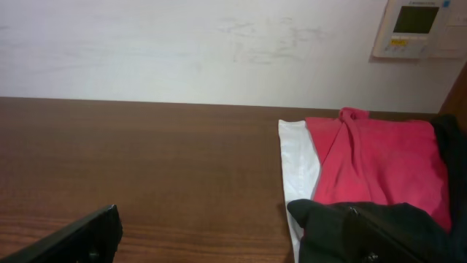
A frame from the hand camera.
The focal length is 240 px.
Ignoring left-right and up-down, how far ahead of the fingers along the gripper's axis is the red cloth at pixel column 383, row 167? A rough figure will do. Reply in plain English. The approach-axis offset between the TCP and the red cloth is 258 mm.
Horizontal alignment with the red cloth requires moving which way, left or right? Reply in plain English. The side of the gripper that the red cloth is on is the right.
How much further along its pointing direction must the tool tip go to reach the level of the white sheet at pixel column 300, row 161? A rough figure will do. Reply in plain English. Moving straight along its axis, the tool tip reaches the level of the white sheet after 279 mm.
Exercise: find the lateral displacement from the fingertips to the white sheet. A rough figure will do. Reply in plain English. With respect to the gripper tips, the lateral displacement of the white sheet is 118 mm to the right.
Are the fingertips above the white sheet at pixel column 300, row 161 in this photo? No.
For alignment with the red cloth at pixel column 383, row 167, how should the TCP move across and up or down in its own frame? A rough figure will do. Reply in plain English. To line the gripper up with the red cloth at pixel column 383, row 167 in its own frame, it should move 250 mm to the right and 146 mm down.
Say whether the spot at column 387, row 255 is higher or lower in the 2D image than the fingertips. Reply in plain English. In the 2D image, the spot at column 387, row 255 appears lower than the fingertips.
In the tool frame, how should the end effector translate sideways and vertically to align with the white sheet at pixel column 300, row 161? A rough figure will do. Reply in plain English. To line the gripper up with the white sheet at pixel column 300, row 161 in its own frame, it should move 118 mm to the right and 148 mm down.
